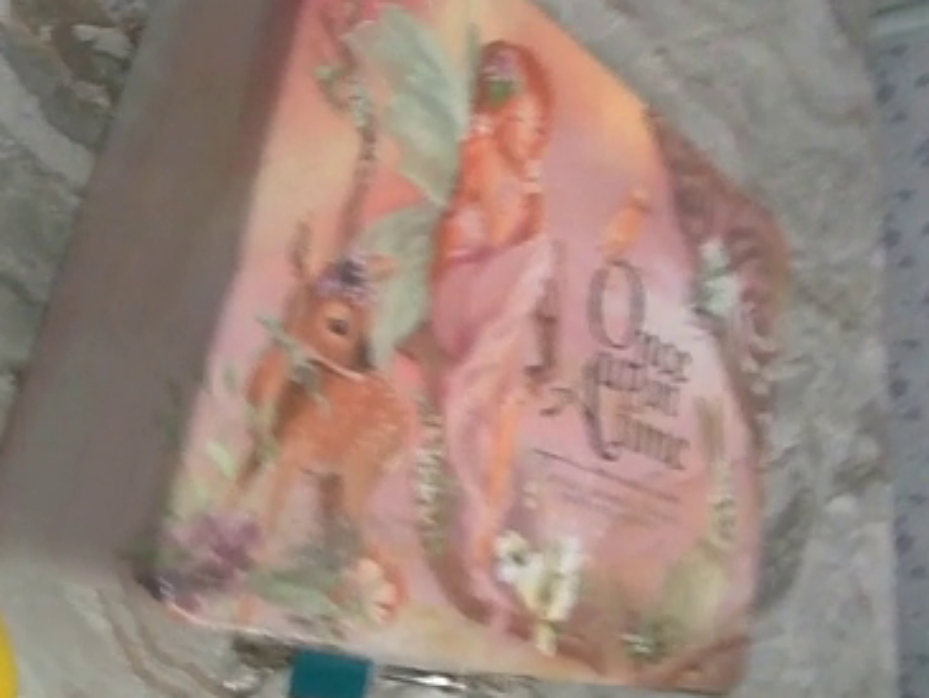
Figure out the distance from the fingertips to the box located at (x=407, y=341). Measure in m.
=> Close to 0.145m.
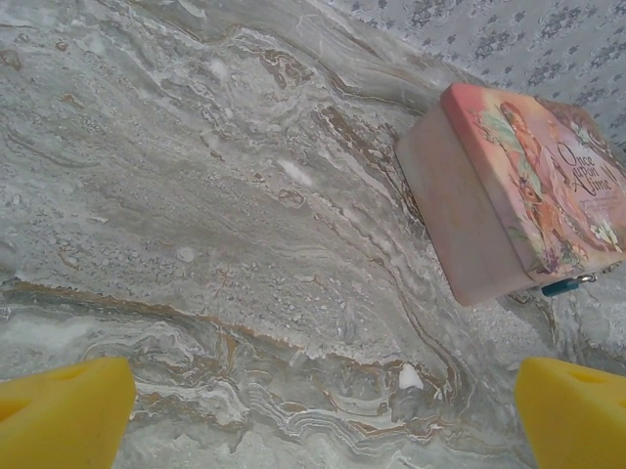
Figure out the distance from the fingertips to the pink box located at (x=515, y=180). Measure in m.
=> Close to 0.262m.
